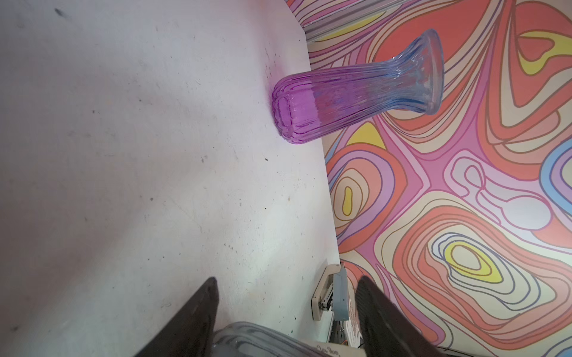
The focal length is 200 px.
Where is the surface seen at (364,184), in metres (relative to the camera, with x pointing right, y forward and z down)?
(0.246, 0.646, 0.026)

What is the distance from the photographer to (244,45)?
10.41 inches

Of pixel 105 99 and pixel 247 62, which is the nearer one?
pixel 105 99

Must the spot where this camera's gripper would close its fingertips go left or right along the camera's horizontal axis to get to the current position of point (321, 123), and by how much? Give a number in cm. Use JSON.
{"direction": "right", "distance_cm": 5.4}

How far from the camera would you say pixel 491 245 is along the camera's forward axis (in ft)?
1.793

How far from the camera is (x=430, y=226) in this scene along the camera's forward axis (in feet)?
1.945

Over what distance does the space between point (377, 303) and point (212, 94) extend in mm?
201

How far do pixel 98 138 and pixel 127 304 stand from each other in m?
0.089

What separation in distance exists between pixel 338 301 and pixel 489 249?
49.5 cm

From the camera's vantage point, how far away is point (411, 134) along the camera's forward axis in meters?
0.576

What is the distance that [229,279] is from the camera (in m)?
0.190

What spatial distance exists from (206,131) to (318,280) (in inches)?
15.06

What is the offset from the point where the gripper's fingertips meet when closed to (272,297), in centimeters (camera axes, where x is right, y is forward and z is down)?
(-1.9, 16.3, 9.5)

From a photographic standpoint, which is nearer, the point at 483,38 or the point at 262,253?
the point at 262,253

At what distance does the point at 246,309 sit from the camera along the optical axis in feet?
0.680

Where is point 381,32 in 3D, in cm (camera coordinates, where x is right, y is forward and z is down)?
(26.6, 57.0, -38.1)

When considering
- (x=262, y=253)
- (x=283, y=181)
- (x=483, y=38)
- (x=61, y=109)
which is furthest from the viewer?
(x=483, y=38)

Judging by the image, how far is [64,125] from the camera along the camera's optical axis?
0.097 m

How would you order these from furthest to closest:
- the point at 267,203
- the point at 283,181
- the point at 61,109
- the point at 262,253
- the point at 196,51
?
the point at 283,181
the point at 267,203
the point at 262,253
the point at 196,51
the point at 61,109

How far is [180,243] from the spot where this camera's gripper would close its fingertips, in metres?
0.095

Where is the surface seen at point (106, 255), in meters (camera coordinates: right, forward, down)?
(-0.097, 0.106, 0.040)

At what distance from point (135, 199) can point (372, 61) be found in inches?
26.22

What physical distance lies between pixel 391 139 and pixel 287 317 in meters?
0.527

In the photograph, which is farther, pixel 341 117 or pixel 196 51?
pixel 341 117

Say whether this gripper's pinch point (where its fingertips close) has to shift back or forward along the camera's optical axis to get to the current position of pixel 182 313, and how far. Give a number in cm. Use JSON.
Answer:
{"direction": "back", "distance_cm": 2.2}

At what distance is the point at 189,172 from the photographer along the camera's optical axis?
162 millimetres

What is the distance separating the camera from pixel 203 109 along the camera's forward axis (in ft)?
0.601
